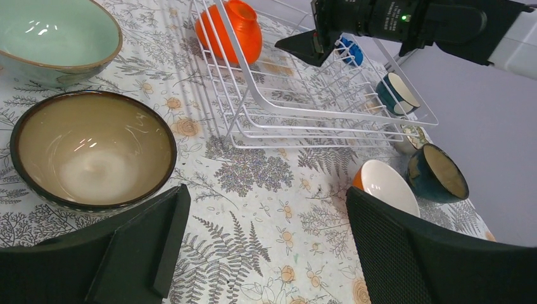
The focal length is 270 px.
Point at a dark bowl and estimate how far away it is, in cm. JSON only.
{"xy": [435, 178], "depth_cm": 48.3}
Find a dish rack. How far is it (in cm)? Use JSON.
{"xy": [282, 91], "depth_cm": 49.9}
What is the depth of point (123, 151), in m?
0.266
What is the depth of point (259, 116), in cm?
42.7
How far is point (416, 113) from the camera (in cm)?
80.4
